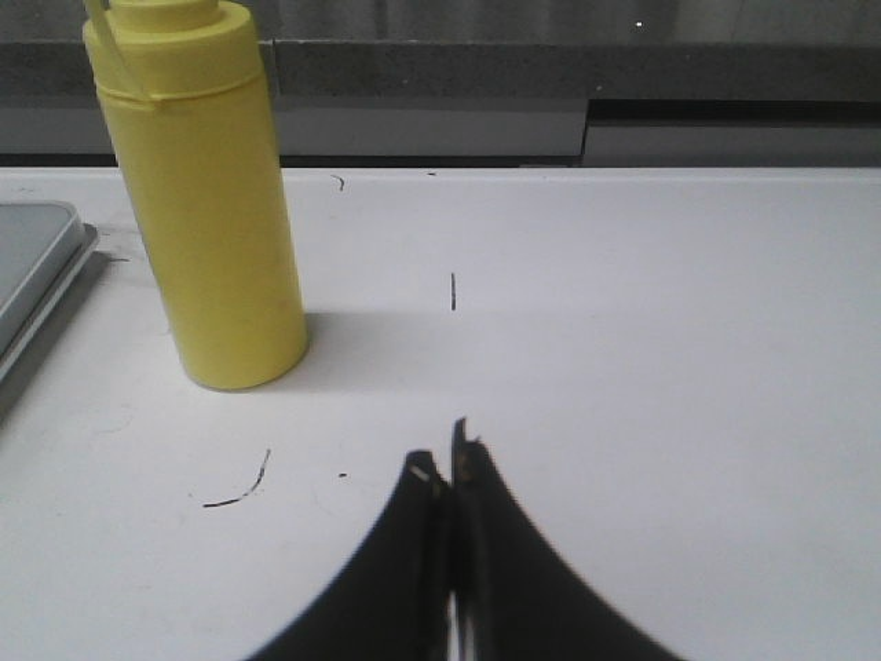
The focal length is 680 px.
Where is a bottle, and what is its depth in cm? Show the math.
Location: (207, 221)
Opposite edges: (130, 202), (281, 171)
Size in the image = sqrt((281 - 130)**2 + (202 - 171)**2) = 154 px
True size ~ 6.0 cm
Distance from the camera = focal length * true size / size in the image = 680 * 6.0 / 154 = 26.5 cm
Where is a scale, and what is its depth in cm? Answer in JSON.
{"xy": [35, 267], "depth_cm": 34.7}
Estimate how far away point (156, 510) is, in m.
0.27
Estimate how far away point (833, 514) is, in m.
0.27
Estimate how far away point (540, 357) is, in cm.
35.0
